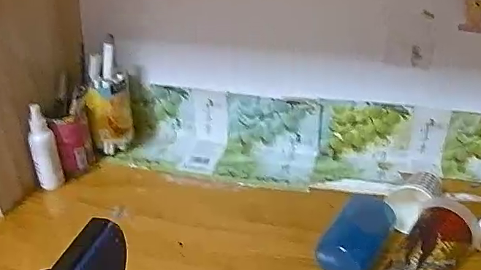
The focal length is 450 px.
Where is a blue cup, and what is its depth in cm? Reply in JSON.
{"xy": [353, 238], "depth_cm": 49.6}
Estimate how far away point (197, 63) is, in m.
0.720
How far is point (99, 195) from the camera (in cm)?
60.6
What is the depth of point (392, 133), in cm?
72.8
